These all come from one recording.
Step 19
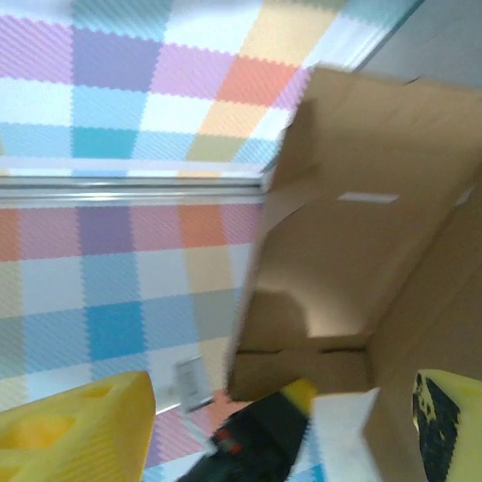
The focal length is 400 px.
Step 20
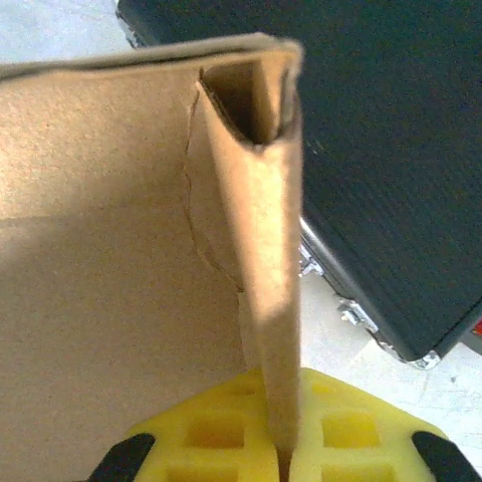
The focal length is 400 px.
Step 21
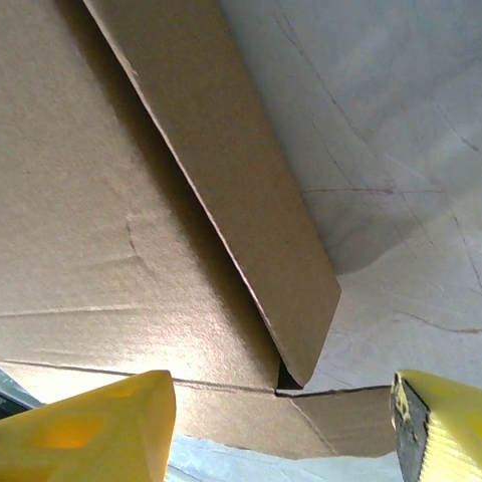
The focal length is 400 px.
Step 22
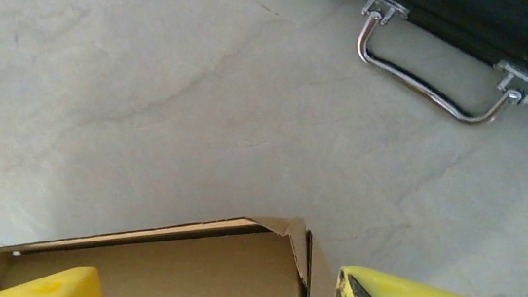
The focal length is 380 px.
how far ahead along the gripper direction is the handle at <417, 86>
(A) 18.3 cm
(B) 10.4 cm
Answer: A
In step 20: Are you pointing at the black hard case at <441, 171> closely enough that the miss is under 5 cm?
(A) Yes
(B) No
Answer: B
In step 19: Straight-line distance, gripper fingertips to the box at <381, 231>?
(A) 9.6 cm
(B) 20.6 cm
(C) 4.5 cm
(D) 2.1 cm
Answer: B
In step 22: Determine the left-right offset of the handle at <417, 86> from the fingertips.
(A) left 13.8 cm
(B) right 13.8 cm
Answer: B
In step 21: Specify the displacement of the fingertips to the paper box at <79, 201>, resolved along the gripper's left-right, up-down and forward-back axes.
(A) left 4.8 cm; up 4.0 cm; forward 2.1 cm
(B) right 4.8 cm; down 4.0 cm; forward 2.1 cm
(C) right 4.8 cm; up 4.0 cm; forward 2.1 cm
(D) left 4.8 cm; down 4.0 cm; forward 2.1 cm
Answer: A
